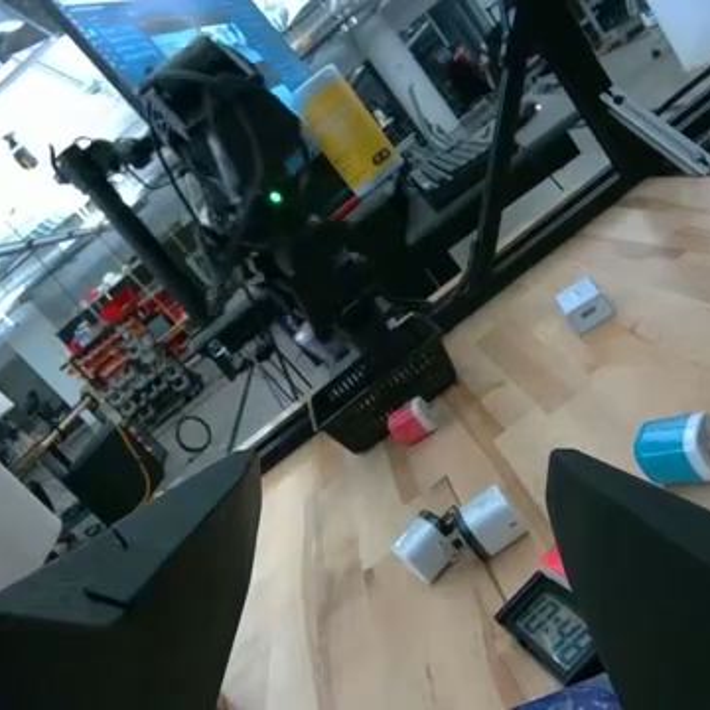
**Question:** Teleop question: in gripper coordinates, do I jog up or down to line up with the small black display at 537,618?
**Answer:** Down.

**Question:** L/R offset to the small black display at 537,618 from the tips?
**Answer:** 80mm to the right.

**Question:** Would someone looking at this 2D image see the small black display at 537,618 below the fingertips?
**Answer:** Yes.

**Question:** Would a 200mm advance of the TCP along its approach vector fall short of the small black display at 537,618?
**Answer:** No.

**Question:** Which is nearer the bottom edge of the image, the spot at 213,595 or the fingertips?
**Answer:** The spot at 213,595.

